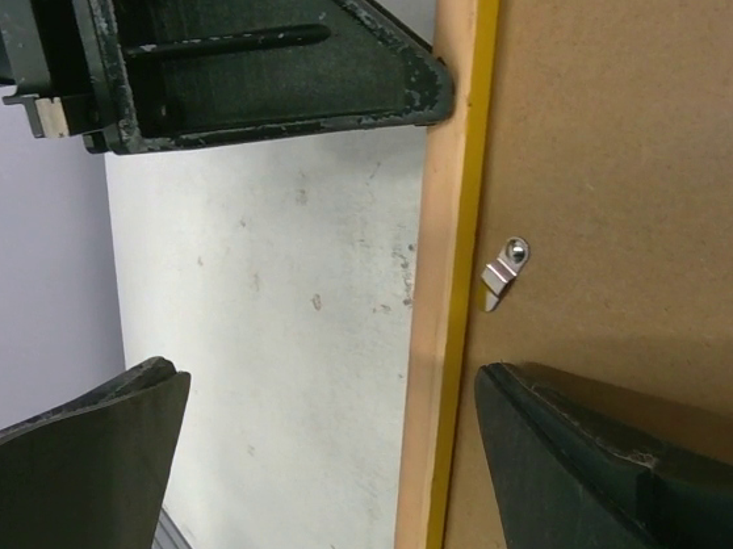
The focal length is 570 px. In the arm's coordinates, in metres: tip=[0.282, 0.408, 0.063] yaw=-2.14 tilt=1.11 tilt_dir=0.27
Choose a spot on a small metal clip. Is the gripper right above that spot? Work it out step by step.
Small metal clip: at (501, 273)
Spot straight below the gripper: (420, 349)
Offset right in the picture ≈ 0.021 m
Offset up in the picture ≈ 0.024 m
Picture right, in the arm's axes = (cos(yaw), sin(yaw)) = (cos(-2.14), sin(-2.14)) = (-0.539, -0.842)
Picture up, in the arm's axes = (-sin(yaw), cos(yaw)) = (0.842, -0.539)
Move = offset right × picture right + offset up × picture up = 0.021 × (-0.539, -0.842) + 0.024 × (0.842, -0.539) = (0.009, -0.031) m
New position = tip + move = (0.282, 0.408) + (0.009, -0.031) = (0.291, 0.377) m
Length of the move = √(0.009² + (-0.031)²) = 0.032 m
Lined up (within 0.02 m)? 0.032 ≥ 0.02, so no
